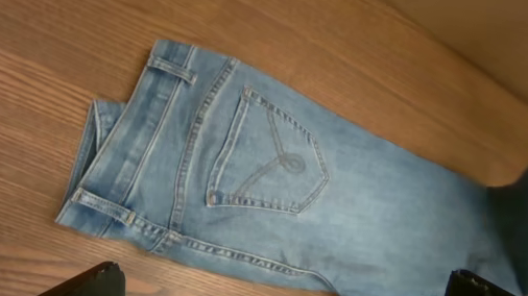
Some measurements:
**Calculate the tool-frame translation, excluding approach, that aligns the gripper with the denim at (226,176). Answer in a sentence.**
The sideways and vertical offset from the gripper's axis to the denim at (226,176) is 0.070 m to the left and 0.117 m down.

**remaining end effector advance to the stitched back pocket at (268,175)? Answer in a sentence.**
The along-axis distance from the fingertips to the stitched back pocket at (268,175) works out to 0.298 m.

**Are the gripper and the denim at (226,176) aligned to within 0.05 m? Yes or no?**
no

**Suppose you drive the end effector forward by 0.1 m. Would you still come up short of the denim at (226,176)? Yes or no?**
yes

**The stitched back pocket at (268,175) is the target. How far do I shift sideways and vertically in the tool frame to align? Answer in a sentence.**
The sideways and vertical offset from the gripper's axis to the stitched back pocket at (268,175) is 0.023 m to the left and 0.128 m down.

